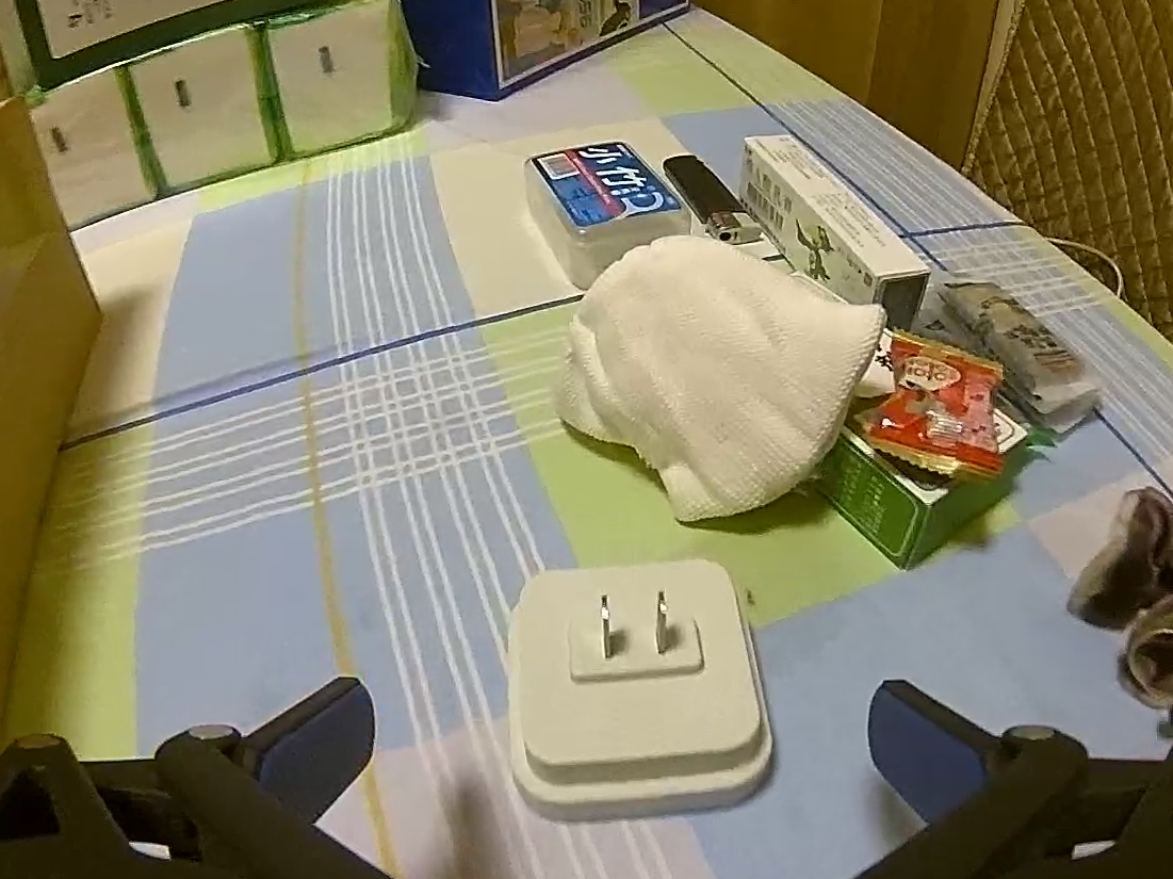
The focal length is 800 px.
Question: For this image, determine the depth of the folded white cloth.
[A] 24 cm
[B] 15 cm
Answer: [A]

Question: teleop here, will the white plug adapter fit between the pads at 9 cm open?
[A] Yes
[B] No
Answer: [A]

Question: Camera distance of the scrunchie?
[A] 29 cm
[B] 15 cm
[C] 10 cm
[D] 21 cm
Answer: [D]

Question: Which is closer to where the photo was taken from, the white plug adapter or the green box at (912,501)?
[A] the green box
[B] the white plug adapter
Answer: [B]

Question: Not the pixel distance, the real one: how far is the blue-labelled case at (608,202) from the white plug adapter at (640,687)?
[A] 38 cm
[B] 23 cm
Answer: [B]

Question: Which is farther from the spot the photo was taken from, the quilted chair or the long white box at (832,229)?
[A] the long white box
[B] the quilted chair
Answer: [B]

